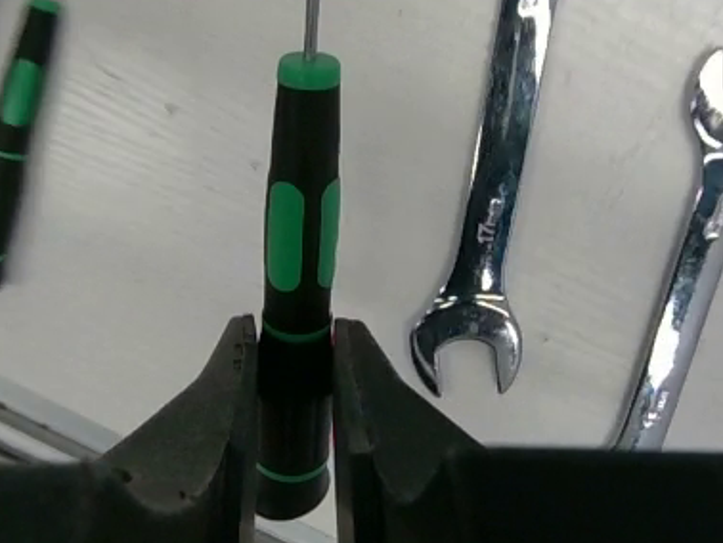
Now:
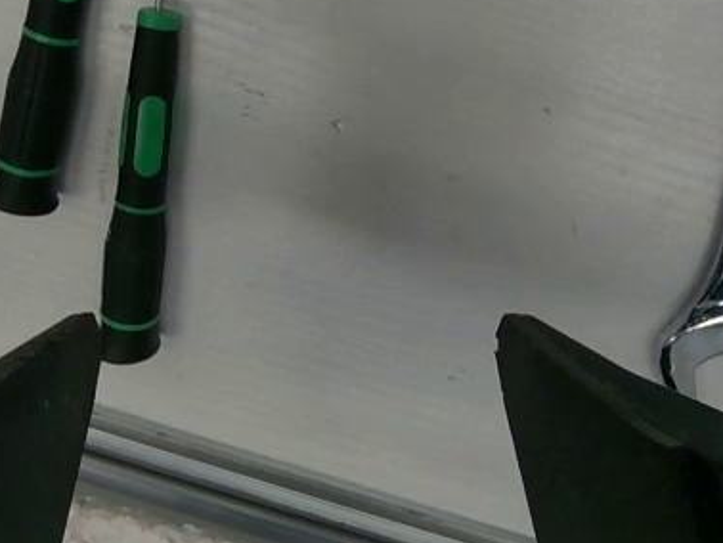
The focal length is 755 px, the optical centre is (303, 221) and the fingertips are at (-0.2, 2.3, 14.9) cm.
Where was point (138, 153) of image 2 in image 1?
[10, 106]
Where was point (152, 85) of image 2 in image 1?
[32, 54]
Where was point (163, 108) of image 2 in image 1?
[35, 72]
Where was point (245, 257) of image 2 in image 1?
[88, 211]
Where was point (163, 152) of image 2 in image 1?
[31, 108]
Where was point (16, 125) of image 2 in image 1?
out of view
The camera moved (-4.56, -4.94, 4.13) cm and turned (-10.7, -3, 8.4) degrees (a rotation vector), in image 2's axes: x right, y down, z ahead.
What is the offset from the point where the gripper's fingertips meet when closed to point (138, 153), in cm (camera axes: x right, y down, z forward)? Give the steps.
Match in image 1: (10, 106)
Lens distortion: small
With the camera's turn undone = (10, 106) rotated by (10.7, 3, -8.4) degrees = (19, 3)
Disparity in y = 3 - 153 = -150 px
Pixels from centre = 3 - 221 = -218 px
Depth = (focal length * move down - pixels from centre * move ahead) / disparity = (755 * (-4.94) - (-218) * 4.13) / (-150) = (-3729.7 - (-900.34)) / (-150) = -2829.36 / (-150) = 18.9 cm
Right of the camera = (x - centre x) * depth / focal length = (138 - 303) * 18.9 / 755 = -4.1 cm
Down from the camera = (y - centre y) * depth / focal length = (153 - 221) * 18.9 / 755 = -1.7 cm
From the fingertips = (right, down, depth) - fingertips = (-4.1, -1.7, 18.9) - (-0.2, 2.3, 14.9) = (-3.9, -4.0, 4.0) cm
Between the fingers? no
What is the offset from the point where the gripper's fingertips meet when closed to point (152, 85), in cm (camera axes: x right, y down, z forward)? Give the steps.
Match in image 1: (32, 54)
Lens distortion: small
With the camera's turn undone = (32, 54) rotated by (10.7, 3, -8.4) degrees = (29, -56)
Disparity in y = -56 - 85 = -141 px
Pixels from centre = -56 - 221 = -277 px
Depth = (focal length * move down - pixels from centre * move ahead) / disparity = (755 * (-4.94) - (-277) * 4.13) / (-141) = (-3729.7 - (-1144.01)) / (-141) = -2585.69 / (-141) = 18.3 cm
Right of the camera = (x - centre x) * depth / focal length = (152 - 303) * 18.3 / 755 = -3.7 cm
Down from the camera = (y - centre y) * depth / focal length = (85 - 221) * 18.3 / 755 = -3.3 cm
From the fingertips = (right, down, depth) - fingertips = (-3.7, -3.3, 18.3) - (-0.2, 2.3, 14.9) = (-3.5, -5.6, 3.4) cm
Between the fingers? no
